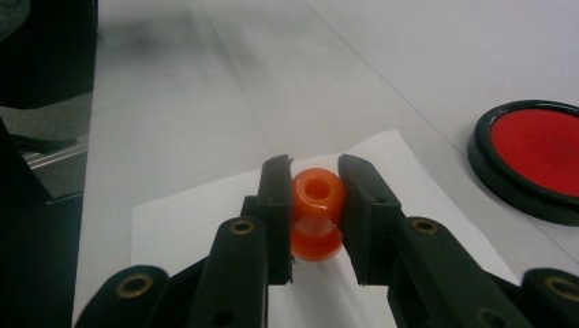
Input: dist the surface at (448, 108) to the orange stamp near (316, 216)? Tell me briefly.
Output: Roughly 0.138 m.
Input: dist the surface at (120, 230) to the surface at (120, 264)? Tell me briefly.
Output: Roughly 0.019 m.
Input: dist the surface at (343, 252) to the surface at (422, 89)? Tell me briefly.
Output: Roughly 0.125 m.
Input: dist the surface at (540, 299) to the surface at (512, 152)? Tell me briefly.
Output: Roughly 0.113 m.
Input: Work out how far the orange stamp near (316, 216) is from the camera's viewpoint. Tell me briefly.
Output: That's 0.087 m.
